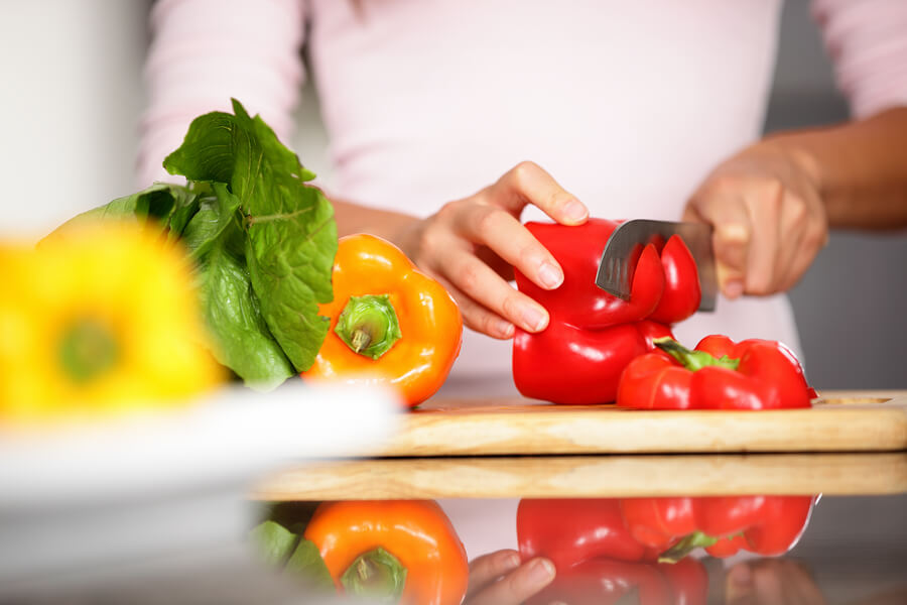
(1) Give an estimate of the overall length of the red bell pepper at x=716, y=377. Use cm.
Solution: 8.0
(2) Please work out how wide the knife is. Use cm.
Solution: 3.9
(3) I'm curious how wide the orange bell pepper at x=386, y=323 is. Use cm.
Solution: 7.7
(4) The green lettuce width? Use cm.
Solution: 11.8
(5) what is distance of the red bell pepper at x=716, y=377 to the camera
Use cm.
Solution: 60.1
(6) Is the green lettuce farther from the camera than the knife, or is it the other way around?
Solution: knife
